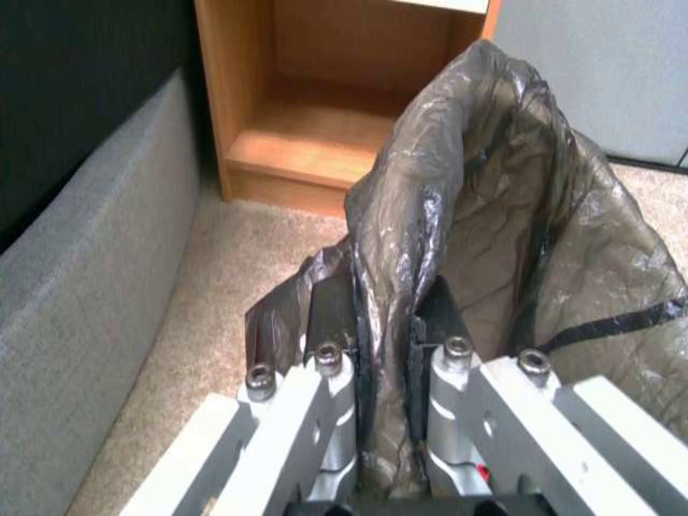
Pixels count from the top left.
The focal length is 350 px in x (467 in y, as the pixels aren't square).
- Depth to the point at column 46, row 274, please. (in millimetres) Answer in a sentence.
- The point at column 46, row 274 is at a depth of 262 millimetres.
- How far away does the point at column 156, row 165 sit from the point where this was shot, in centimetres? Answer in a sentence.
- From the lens, the point at column 156, row 165 is about 39.9 centimetres away.
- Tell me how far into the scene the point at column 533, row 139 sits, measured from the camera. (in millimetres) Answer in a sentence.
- In this image, the depth of the point at column 533, row 139 is roughly 162 millimetres.
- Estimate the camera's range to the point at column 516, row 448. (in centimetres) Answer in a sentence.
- The depth of the point at column 516, row 448 is 7.2 centimetres.
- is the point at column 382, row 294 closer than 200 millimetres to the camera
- yes
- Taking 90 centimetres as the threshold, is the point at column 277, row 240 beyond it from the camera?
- no
